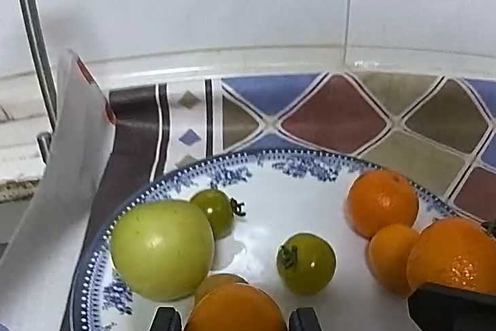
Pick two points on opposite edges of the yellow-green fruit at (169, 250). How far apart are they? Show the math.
Real size ≈ 4.8 cm
Edges: (110, 250), (214, 250)
Size in the image = 214 - 110 = 104 px
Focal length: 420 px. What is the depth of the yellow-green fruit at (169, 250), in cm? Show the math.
Depth = focal length · real size / size in the image = 420 · 4.8 / 104 = 19.4 cm
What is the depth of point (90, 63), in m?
0.322
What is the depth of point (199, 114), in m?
0.328
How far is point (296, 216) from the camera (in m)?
0.250
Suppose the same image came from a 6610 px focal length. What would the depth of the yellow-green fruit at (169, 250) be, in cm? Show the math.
Depth = focal length · real size / size in the image = 6610 · 4.8 / 104 = 305.1 cm
